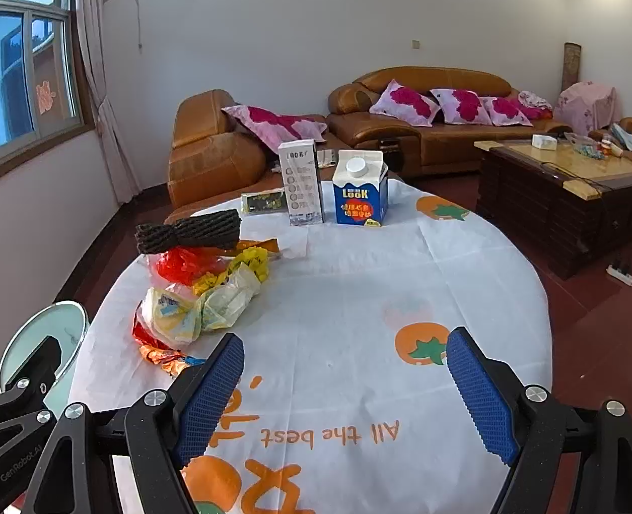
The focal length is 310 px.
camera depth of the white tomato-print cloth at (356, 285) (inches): 14.1
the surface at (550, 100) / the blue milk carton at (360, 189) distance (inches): 173.5
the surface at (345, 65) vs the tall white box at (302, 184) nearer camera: tall white box at (302, 184)
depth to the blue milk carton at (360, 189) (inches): 17.7
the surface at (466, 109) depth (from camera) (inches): 85.3
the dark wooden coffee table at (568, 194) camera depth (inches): 38.7
